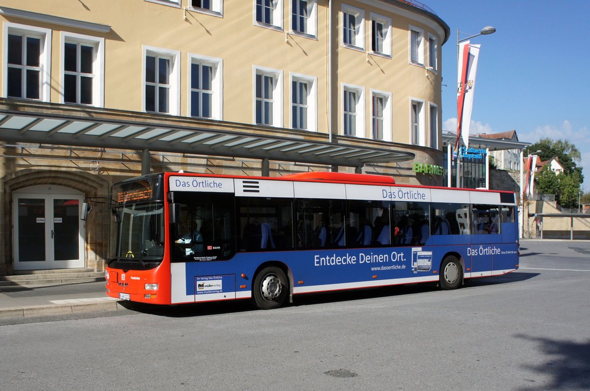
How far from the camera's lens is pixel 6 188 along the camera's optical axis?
54.1ft

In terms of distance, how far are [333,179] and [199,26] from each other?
935cm

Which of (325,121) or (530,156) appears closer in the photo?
(325,121)

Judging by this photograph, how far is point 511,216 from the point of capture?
18109 millimetres

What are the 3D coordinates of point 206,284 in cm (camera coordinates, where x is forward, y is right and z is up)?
(1129, -173, -173)

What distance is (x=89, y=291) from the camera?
14398mm

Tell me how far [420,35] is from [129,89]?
16029 mm

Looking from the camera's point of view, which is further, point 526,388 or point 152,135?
point 152,135

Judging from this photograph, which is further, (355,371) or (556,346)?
(556,346)

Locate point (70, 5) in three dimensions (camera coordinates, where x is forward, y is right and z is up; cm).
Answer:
(1748, -679, 574)

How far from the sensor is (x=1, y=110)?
11.9 m

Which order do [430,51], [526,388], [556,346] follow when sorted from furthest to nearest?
[430,51] > [556,346] > [526,388]

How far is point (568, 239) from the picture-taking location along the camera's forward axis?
54.8m

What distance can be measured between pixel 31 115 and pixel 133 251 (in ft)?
12.3

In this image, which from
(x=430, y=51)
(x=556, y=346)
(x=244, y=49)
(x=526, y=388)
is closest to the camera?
(x=526, y=388)

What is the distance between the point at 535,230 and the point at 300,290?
58.9m

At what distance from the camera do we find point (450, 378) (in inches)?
247

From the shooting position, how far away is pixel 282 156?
18.1m

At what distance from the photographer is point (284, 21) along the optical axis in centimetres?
2283

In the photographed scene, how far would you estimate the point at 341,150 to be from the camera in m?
18.1

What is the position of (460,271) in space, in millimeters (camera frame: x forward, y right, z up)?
(16547, 4742, -2185)

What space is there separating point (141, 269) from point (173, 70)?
34.4ft

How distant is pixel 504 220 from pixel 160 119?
37.5 ft
